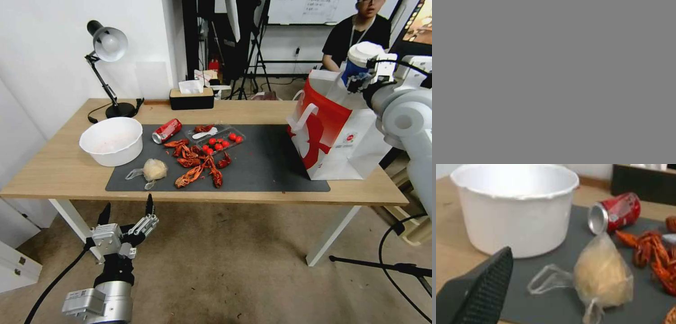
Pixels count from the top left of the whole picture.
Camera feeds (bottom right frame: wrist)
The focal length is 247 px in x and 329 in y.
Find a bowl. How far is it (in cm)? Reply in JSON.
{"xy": [515, 204], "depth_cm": 37.7}
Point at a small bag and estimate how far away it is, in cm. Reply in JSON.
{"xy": [603, 275], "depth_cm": 32.5}
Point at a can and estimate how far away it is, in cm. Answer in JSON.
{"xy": [616, 212], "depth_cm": 54.1}
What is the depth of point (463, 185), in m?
0.390
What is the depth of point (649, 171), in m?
0.765
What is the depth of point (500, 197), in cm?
36.9
